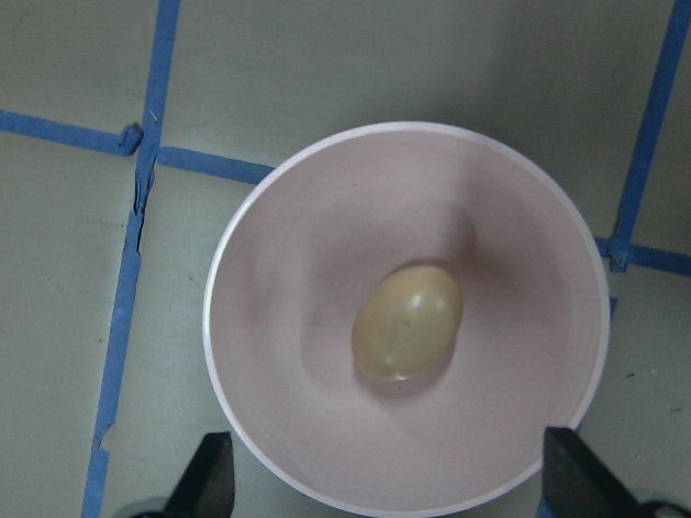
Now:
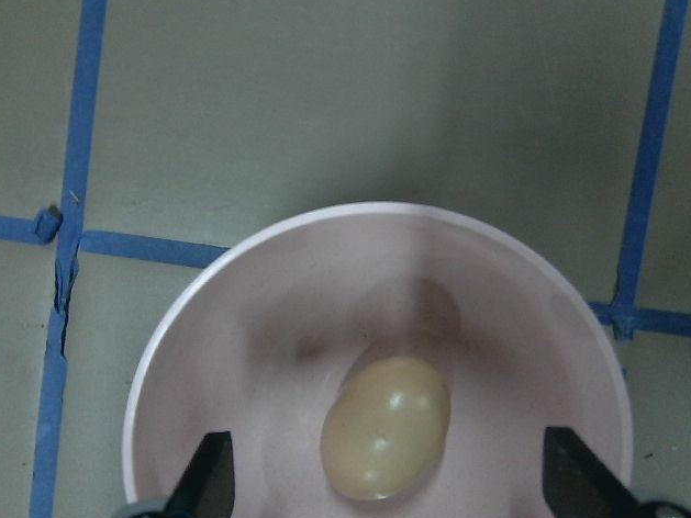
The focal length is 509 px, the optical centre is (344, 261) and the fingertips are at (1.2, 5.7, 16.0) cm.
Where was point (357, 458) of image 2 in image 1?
[380, 345]
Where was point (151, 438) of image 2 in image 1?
[217, 320]
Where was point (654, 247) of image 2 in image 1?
[653, 191]
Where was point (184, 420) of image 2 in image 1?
[242, 308]
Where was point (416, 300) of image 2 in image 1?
[440, 221]
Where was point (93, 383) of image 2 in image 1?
[162, 277]
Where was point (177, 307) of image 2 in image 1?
[242, 209]
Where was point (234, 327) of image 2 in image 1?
[287, 233]
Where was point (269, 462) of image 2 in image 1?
[307, 349]
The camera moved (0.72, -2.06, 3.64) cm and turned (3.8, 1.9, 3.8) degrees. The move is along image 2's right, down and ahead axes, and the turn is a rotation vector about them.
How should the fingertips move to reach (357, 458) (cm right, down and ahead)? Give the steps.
In image 1: (380, 345)
Lens distortion: small
With the camera's turn undone = (380, 345) rotated by (-3.8, -1.9, -3.8) degrees = (370, 378)
Parallax in y = 378 - 458 = -80 px
Pixels from centre = 378 - 261 = 117 px
Depth = (focal length * move down - pixels from centre * move ahead) / parallax = (509 * (-2.06) - 117 * 3.64) / (-80) = (-1048.54 - 425.88) / (-80) = -1474.42 / (-80) = 18.4 cm
Right of the camera = (x - centre x) * depth / focal length = (357 - 344) * 18.4 / 509 = 0.5 cm
Down from the camera = (y - centre y) * depth / focal length = (458 - 261) * 18.4 / 509 = 7.1 cm
Offset = (right, down, depth) - fingertips = (0.5, 7.1, 18.4) - (1.2, 5.7, 16.0) = (-0.7, 1.4, 2.4) cm
If I closed now, would that point be between the fingertips? no
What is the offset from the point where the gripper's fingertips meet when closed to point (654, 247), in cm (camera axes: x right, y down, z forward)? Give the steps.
In image 1: (653, 191)
Lens distortion: small
With the camera's turn undone = (653, 191) rotated by (-3.8, -1.9, -3.8) degrees = (624, 207)
Parallax in y = 207 - 247 = -40 px
Pixels from centre = 207 - 261 = -54 px
Depth = (focal length * move down - pixels from centre * move ahead) / parallax = (509 * (-2.06) - (-54) * 3.64) / (-40) = (-1048.54 - (-196.56)) / (-40) = -851.98 / (-40) = 21.3 cm
Right of the camera = (x - centre x) * depth / focal length = (654 - 344) * 21.3 / 509 = 13.0 cm
Down from the camera = (y - centre y) * depth / focal length = (247 - 261) * 21.3 / 509 = -0.6 cm
Offset = (right, down, depth) - fingertips = (13.0, -0.6, 21.3) - (1.2, 5.7, 16.0) = (11.8, -6.3, 5.3) cm
If I closed now, would that point be between the fingertips? no
